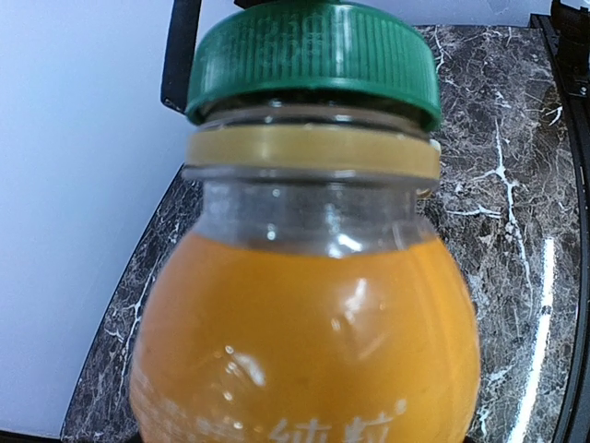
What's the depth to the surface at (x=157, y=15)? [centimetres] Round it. 55 cm
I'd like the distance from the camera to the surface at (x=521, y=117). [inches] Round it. 14 in
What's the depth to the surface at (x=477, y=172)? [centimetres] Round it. 36 cm
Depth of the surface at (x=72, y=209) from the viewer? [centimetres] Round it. 48 cm
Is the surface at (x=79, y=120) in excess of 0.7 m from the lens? nope
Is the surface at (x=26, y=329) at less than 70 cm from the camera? yep
